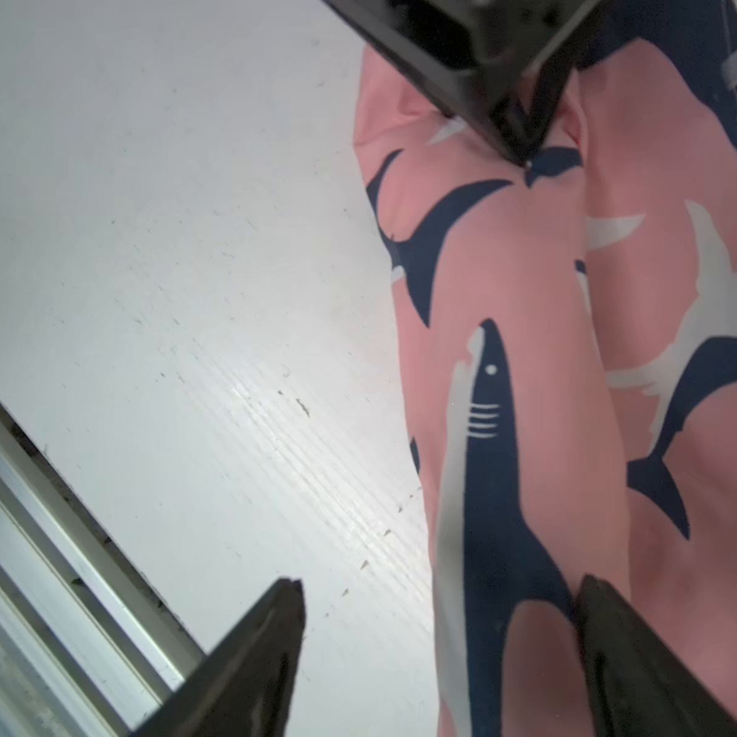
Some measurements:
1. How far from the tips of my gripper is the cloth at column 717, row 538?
5.5 inches away.
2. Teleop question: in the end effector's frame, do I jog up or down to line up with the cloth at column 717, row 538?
Move the gripper down.
